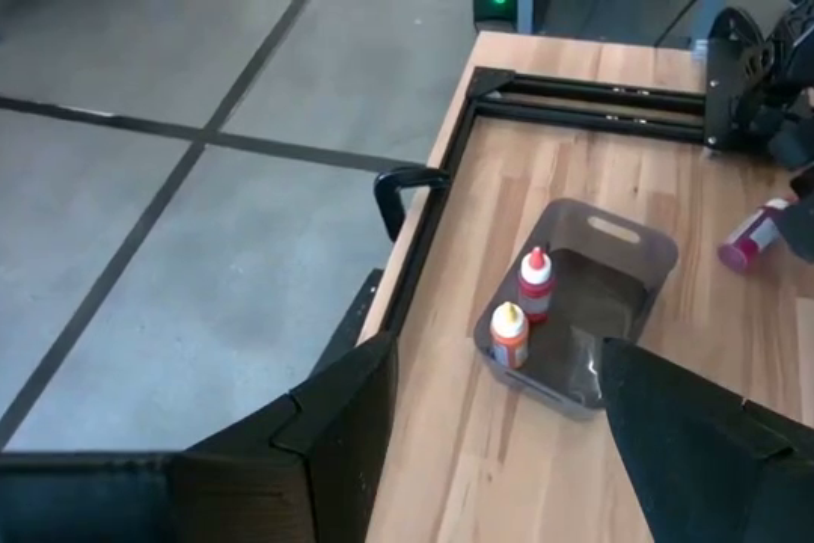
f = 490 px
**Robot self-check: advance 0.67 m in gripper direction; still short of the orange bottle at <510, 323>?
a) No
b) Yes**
a) No

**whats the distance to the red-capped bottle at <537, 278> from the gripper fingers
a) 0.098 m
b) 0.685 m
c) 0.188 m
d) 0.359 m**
d) 0.359 m

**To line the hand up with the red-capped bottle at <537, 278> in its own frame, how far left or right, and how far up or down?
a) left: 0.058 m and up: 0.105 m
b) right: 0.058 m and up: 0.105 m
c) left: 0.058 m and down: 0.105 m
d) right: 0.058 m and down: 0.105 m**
d) right: 0.058 m and down: 0.105 m

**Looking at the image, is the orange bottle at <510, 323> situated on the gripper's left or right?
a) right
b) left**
a) right

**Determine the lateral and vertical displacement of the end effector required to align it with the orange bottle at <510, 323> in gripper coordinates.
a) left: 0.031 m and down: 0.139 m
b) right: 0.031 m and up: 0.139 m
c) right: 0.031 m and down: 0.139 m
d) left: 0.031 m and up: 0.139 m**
c) right: 0.031 m and down: 0.139 m

